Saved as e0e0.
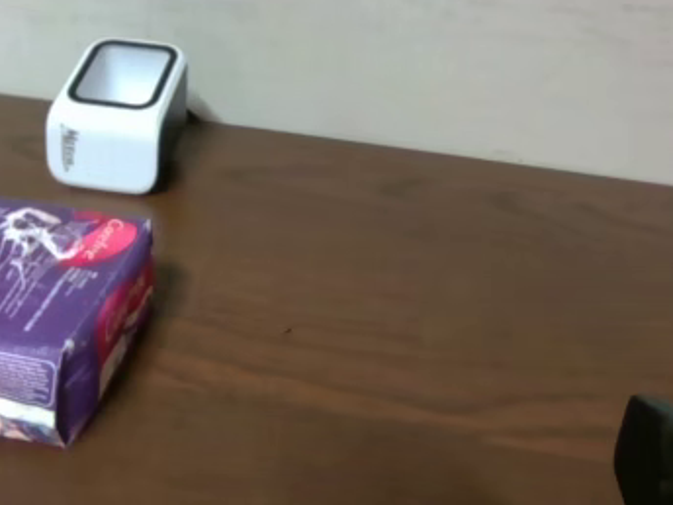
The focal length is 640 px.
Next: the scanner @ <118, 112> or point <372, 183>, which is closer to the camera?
Pretty sure it's the scanner @ <118, 112>.
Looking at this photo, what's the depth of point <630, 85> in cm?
Depth: 54.1 centimetres.
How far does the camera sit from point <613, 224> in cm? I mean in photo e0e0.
Roughly 50.5 centimetres.
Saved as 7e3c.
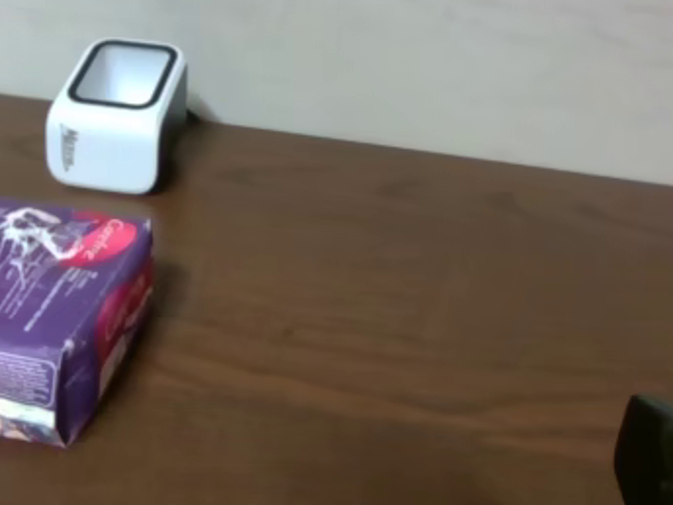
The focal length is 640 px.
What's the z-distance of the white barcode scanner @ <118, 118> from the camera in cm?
Estimated at 44.3 centimetres.
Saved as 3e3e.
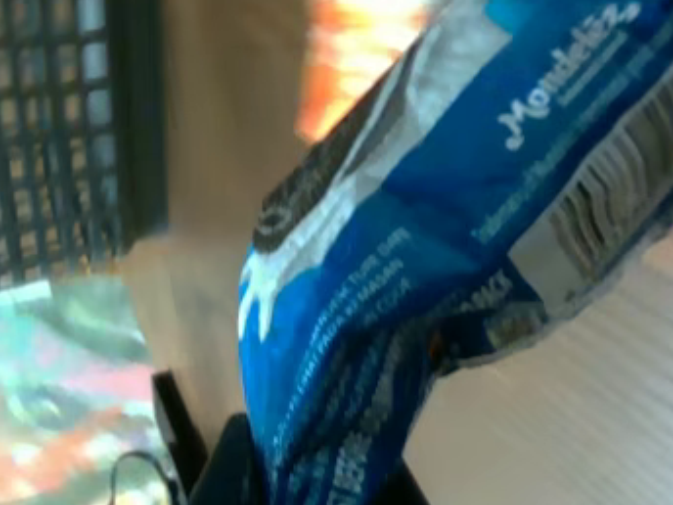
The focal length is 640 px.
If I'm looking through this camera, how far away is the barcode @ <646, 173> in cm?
Its depth is about 6.7 centimetres.
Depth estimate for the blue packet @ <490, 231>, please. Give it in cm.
Its depth is about 6.4 centimetres.
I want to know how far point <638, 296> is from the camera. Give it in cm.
13.4 centimetres or so.
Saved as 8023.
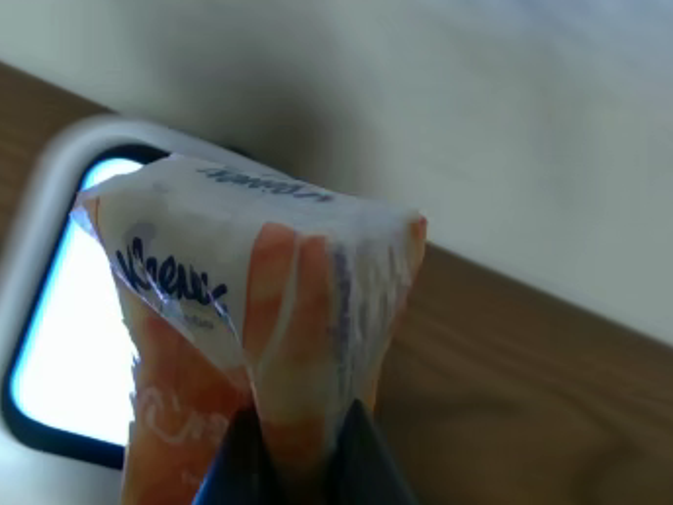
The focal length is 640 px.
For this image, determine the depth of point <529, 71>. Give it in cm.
Close to 20.5 centimetres.
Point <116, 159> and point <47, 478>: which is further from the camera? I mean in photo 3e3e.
Point <47, 478> is further away.
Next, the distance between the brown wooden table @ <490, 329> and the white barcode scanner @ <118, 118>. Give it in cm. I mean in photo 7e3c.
~29.0 centimetres
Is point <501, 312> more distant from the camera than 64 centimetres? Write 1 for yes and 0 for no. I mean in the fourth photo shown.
0
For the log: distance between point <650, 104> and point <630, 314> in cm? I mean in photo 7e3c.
Best guess: 22.9 centimetres.
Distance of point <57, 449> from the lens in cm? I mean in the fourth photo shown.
Approximately 15.6 centimetres.
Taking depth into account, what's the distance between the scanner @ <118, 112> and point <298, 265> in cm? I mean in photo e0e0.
That's roughly 17.4 centimetres.
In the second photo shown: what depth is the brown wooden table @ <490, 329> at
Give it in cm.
38.1 centimetres.
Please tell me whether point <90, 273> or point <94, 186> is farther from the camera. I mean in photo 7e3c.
The farther one is point <94, 186>.
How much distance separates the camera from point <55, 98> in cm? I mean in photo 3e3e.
About 45.1 centimetres from the camera.
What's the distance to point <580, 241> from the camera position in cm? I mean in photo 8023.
Point <580, 241> sits about 29.1 centimetres away.
